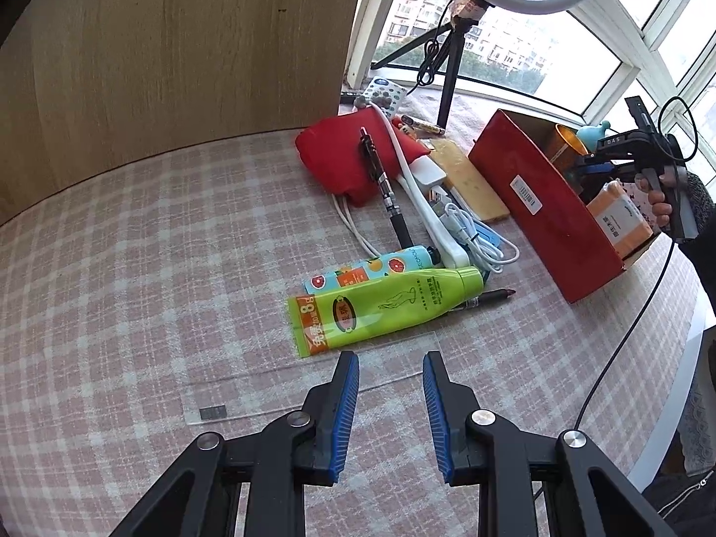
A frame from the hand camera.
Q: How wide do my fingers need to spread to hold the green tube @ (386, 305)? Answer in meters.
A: 0.041
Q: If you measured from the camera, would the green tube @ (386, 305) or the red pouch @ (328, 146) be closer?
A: green tube
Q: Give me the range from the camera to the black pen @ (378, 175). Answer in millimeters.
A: 266
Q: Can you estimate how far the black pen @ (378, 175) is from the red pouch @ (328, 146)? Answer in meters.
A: 0.059
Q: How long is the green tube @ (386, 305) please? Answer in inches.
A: 6.0
